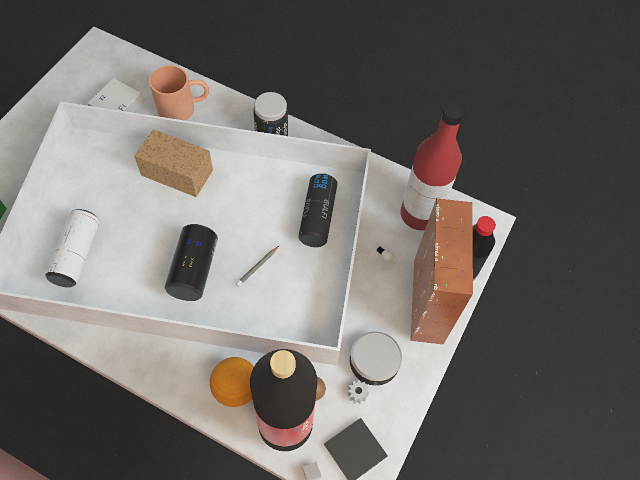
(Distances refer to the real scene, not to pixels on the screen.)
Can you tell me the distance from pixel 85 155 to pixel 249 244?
1.251 feet

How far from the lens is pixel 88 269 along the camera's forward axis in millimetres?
1179

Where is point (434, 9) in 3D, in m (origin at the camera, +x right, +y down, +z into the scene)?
(0.429, -0.863, 2.481)

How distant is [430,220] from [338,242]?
21.8cm

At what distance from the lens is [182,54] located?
7.640 ft

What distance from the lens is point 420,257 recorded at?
3.715 feet

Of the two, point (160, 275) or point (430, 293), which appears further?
point (160, 275)

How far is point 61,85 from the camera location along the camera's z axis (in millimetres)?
1382

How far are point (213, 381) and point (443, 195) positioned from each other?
49.6cm

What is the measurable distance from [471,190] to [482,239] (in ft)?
3.46

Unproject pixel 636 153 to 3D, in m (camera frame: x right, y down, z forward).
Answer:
(1.047, -0.286, 2.191)

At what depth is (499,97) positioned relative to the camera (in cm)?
228.6

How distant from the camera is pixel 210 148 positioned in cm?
131.4

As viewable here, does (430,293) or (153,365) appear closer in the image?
(430,293)

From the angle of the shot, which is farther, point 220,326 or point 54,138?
point 54,138

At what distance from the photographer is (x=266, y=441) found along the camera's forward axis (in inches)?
40.46

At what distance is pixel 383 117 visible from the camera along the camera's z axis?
2226 millimetres
